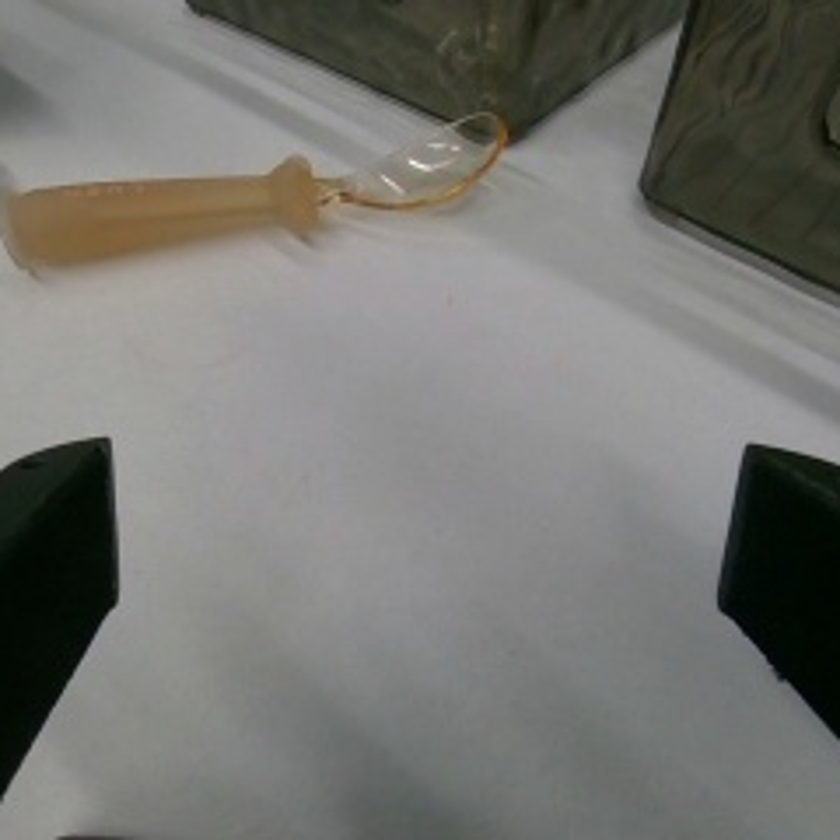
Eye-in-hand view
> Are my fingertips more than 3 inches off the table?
no
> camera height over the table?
It's 5.1 inches up.
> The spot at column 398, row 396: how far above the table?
Its height is 0.0 inches.
